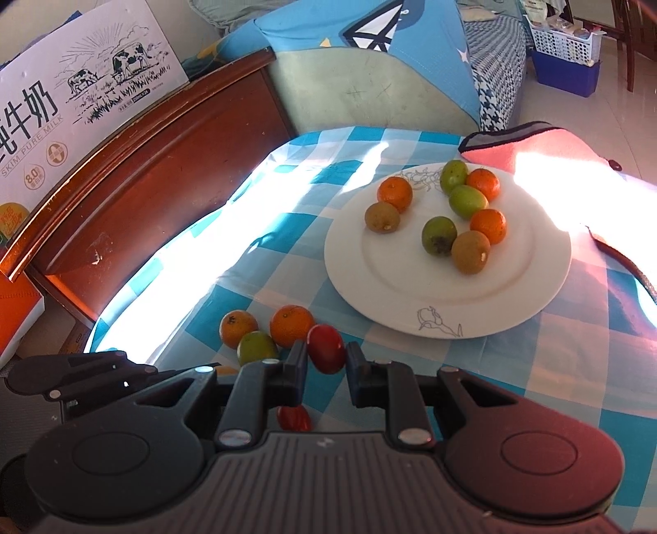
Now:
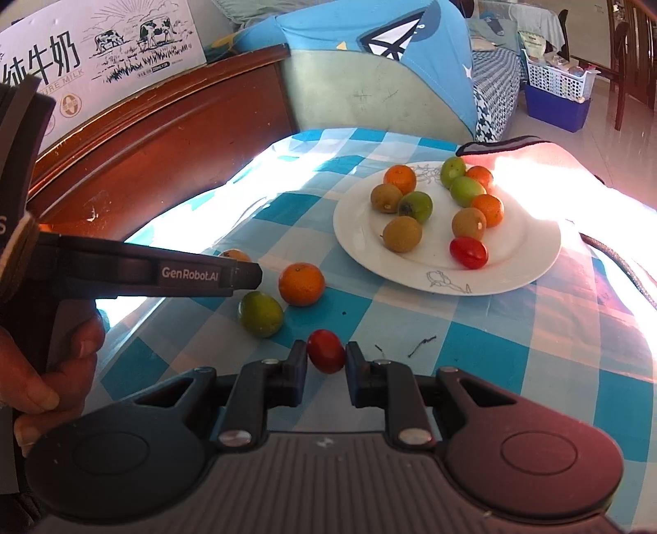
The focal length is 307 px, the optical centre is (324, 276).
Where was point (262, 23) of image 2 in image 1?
[242, 28]
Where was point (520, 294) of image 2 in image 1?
[521, 326]
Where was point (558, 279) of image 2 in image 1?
[567, 302]
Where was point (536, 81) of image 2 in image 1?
[542, 47]
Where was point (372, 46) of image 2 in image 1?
[356, 40]
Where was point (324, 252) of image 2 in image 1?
[317, 284]
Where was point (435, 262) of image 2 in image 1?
[429, 292]
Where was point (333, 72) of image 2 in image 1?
[322, 71]
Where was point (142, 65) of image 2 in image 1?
[121, 97]
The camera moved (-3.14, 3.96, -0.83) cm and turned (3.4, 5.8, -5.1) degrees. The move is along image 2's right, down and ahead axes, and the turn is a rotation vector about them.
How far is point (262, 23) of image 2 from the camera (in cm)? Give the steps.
In image 1: (242, 28)
Lens distortion: too large to triangulate
Depth by eye: about 40.4 cm
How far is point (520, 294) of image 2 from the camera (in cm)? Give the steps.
In image 1: (521, 326)
Lens distortion: too large to triangulate
Depth by eye: about 18.3 cm
